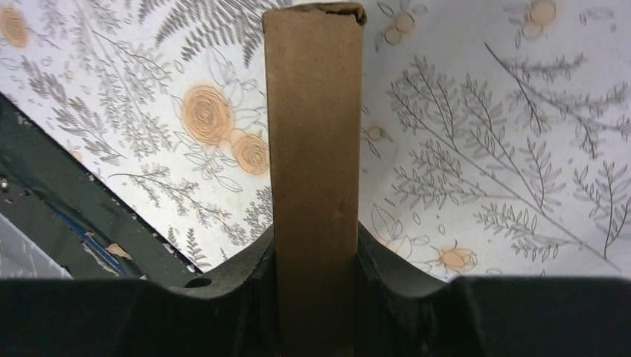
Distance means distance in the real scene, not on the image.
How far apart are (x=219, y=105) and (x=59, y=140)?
16.2cm

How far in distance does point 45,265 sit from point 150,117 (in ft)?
0.75

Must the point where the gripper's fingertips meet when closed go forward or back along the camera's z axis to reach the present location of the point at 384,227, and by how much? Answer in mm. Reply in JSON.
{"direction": "forward", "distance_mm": 52}

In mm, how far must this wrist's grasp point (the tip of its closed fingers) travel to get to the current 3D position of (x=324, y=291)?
48

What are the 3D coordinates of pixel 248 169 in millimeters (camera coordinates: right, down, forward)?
(-47, -8, 218)

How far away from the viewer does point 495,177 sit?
172 mm

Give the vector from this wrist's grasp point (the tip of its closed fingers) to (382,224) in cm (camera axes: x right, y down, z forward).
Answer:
(4.1, 0.8, 5.2)

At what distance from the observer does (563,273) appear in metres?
0.18

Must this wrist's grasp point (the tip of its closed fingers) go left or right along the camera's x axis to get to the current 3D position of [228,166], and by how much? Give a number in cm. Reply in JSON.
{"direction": "left", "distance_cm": 6.2}

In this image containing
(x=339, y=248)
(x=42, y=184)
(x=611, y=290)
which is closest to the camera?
(x=611, y=290)

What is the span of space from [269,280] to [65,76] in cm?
26.0

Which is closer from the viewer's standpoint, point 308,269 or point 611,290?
point 611,290

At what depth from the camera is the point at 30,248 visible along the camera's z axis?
0.33 m

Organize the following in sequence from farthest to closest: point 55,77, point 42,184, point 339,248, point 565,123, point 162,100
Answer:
point 42,184 > point 55,77 > point 162,100 > point 565,123 > point 339,248

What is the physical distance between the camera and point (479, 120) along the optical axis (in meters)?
0.17

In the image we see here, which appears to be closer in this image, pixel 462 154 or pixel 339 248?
pixel 339 248

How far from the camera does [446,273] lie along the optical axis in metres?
0.20

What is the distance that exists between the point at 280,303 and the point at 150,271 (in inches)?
9.07

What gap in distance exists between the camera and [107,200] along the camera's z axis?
0.27 metres

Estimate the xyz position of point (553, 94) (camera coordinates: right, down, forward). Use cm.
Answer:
(11.3, -4.2, 15.3)

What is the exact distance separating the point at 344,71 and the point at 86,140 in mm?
257

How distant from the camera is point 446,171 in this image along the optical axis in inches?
7.05

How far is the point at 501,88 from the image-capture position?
0.16 m

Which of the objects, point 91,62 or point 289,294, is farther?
point 91,62

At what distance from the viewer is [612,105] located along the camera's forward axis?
147 mm

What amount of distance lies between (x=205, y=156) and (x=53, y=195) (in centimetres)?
17.7

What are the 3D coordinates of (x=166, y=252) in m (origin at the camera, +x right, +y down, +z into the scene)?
(-0.128, 0.059, 0.268)
